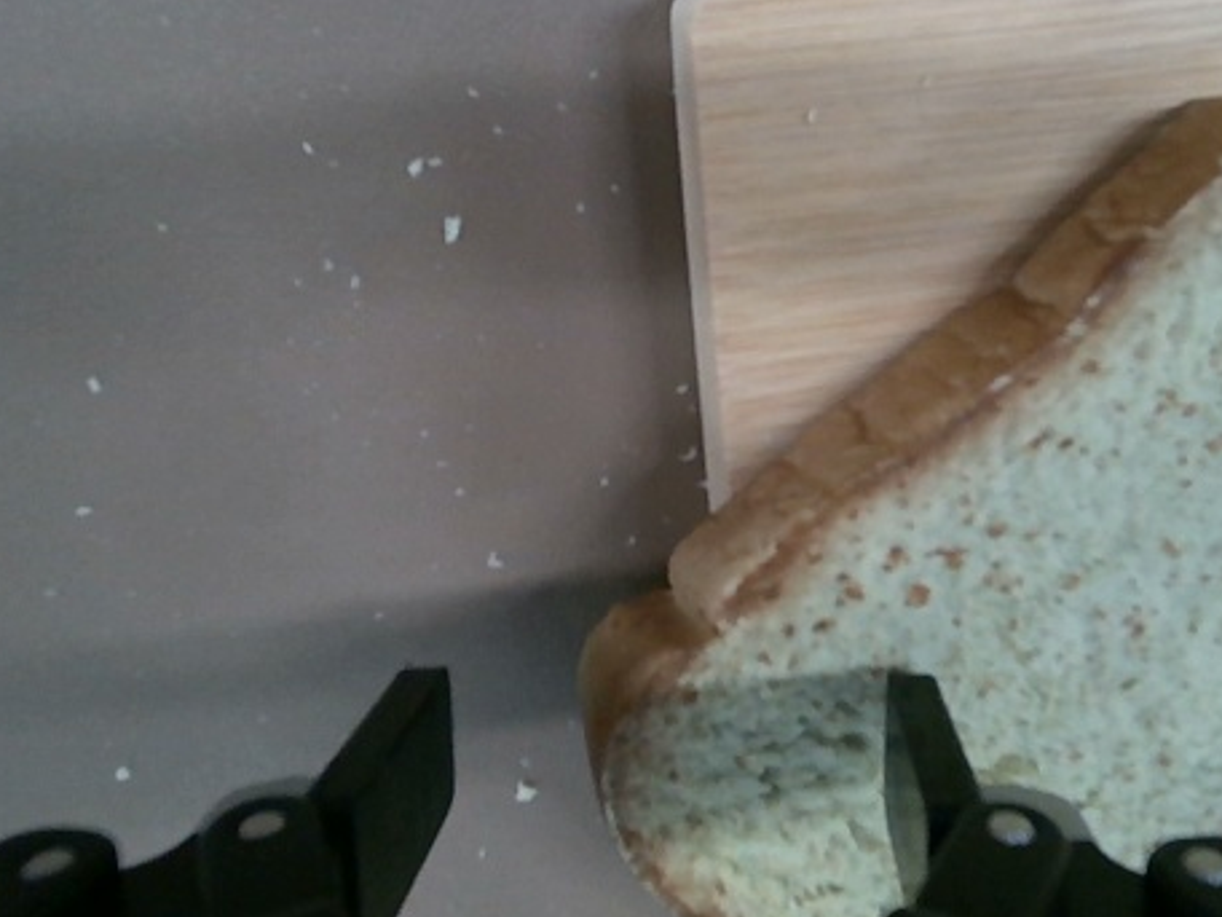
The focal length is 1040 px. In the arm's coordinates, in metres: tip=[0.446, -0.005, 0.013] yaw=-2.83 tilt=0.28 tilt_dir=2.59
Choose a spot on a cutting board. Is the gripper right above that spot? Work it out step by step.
Cutting board: pixel (883, 124)
Where the gripper would land: (675, 720)
Error right in the picture ≈ 0.034 m
Error up in the picture ≈ 0.091 m
Picture right, in the arm's axes = (cos(yaw), sin(yaw)) = (cos(-2.83), sin(-2.83)) = (-0.952, -0.307)
Picture up, in the arm's axes = (-sin(yaw), cos(yaw)) = (0.307, -0.952)
Move = error right · picture right + error up · picture up = 0.034 · (-0.952, -0.307) + 0.091 · (0.307, -0.952) = (-0.004, -0.097) m
Goal = tip + move = (0.446, -0.005) + (-0.004, -0.097) = (0.442, -0.102) m
Distance to move = √((-0.004)² + (-0.097)²) = 0.097 m
Lined up (within 0.02 m)? 0.097 ≥ 0.02, so no
